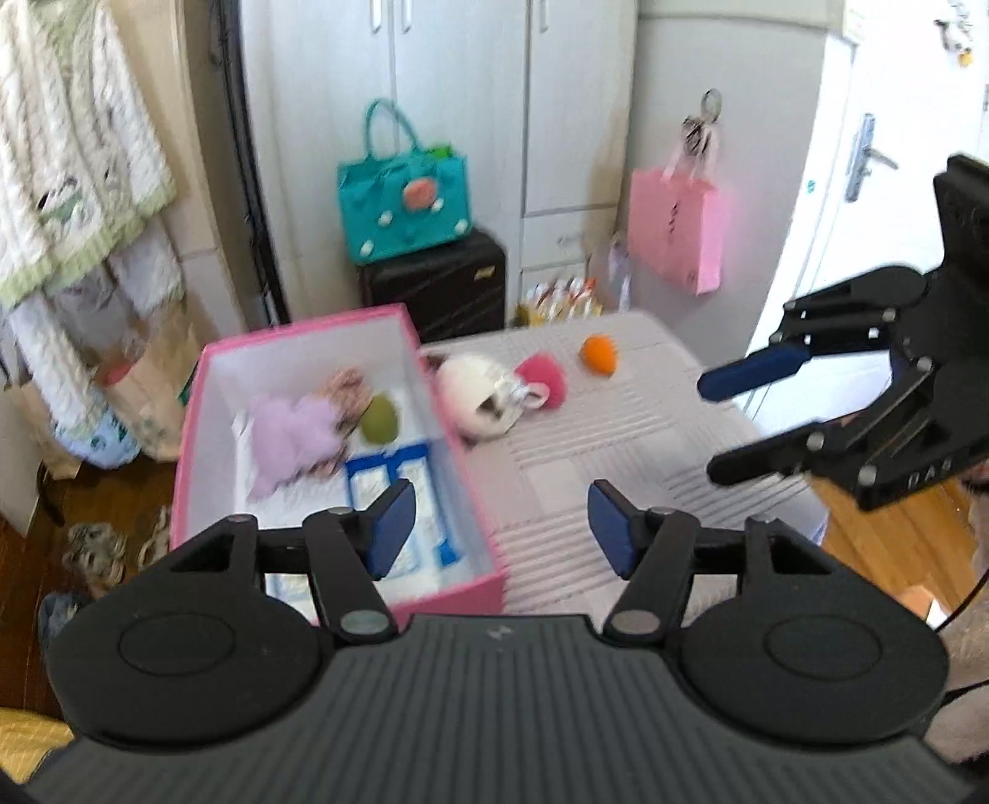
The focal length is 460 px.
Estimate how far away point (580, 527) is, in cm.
36.5
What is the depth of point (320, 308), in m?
1.160
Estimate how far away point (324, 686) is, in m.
0.041
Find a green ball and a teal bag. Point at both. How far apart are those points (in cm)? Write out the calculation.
Green ball: pixel (379, 422), depth ≈ 40.6 cm
Teal bag: pixel (407, 202), depth ≈ 89.0 cm
Difference in the image plane ≈ 41.4 cm
Depth difference = 89.0 − 40.6 = 48.4 cm
Distance = √(difference in the image plane² + depth difference²) = √(41.4² + 48.4²) = 63.7 cm
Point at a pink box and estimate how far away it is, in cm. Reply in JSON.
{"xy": [286, 361], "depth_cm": 40.1}
